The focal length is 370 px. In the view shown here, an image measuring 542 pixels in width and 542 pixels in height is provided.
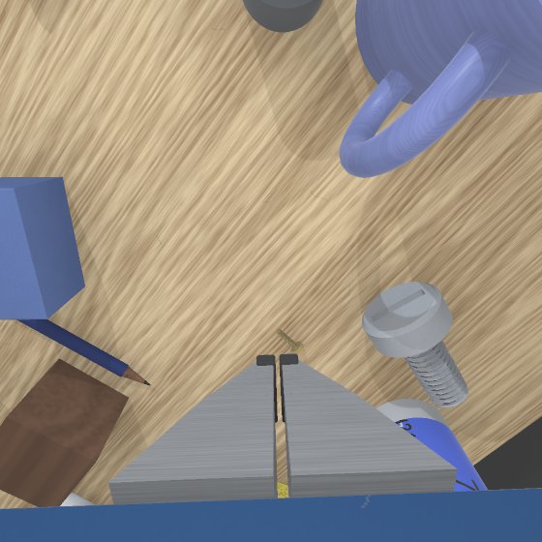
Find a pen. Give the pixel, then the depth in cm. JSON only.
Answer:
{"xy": [83, 348], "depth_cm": 19.0}

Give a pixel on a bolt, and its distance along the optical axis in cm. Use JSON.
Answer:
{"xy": [295, 346], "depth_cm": 19.3}

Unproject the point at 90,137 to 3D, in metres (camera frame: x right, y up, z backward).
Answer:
(-0.078, 0.058, -0.159)

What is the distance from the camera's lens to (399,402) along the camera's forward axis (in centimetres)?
21.0

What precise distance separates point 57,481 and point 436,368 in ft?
0.610

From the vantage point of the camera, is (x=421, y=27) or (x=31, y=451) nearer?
(x=421, y=27)

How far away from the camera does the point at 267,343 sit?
0.197 m

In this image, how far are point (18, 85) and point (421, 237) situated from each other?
189mm

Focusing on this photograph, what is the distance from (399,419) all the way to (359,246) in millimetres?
99

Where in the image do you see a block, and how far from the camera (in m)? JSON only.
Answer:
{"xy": [36, 249], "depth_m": 0.145}

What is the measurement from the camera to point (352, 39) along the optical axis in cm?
14.7

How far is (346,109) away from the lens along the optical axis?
156mm

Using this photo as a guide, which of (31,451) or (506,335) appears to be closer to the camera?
(31,451)

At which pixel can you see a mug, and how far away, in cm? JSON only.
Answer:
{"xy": [418, 59], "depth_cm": 10.8}

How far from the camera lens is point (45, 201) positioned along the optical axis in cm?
15.1

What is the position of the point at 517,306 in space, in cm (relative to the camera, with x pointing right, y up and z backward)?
(12.9, -1.8, -19.1)

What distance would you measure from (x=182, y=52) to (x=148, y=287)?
10.7 cm

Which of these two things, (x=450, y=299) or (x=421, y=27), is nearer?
(x=421, y=27)

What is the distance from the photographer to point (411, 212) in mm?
172

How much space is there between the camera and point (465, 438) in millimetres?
224

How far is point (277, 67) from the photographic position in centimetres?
15.0
